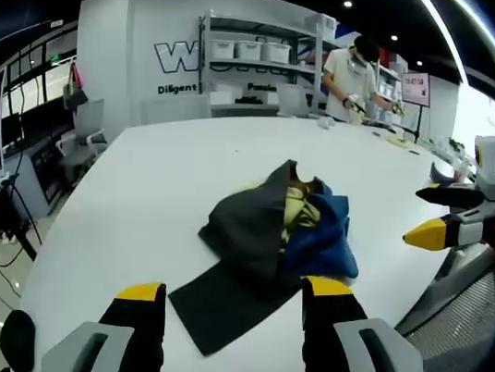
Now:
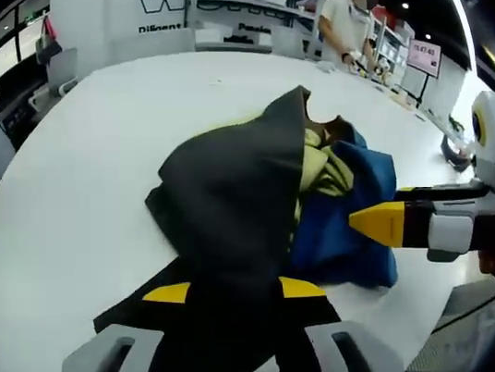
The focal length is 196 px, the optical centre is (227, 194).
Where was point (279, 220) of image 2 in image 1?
[273, 237]
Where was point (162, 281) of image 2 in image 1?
[211, 273]
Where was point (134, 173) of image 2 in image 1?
[186, 217]
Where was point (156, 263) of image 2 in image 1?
[206, 263]
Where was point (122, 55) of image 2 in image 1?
[148, 116]
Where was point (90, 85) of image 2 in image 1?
[125, 144]
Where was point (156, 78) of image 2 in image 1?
[186, 145]
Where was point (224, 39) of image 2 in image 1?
[236, 100]
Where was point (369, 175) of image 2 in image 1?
[330, 212]
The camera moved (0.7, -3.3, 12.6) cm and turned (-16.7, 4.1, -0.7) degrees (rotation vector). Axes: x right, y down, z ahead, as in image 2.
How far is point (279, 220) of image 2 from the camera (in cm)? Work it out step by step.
In image 1: (273, 237)
Lens distortion: small
Corrected for the turn = (273, 237) rotated by (16.7, -4.1, 0.7) degrees = (257, 179)
Disparity in y = 179 − 220 = -41 px
Pixels from centre = 179 − 194 = -15 px
Depth = (focal length × move down − pixels from centre × move ahead) ÷ disparity = (196 × (-3.3) − (-15) × 12.6) ÷ (-41) = (-646.8 − (-189)) ÷ (-41) = -457.8 ÷ (-41) = 11.2 cm
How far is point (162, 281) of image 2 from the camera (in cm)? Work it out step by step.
In image 1: (211, 273)
Lens distortion: too large to triangulate
Estimated depth ≈ 12.3 cm
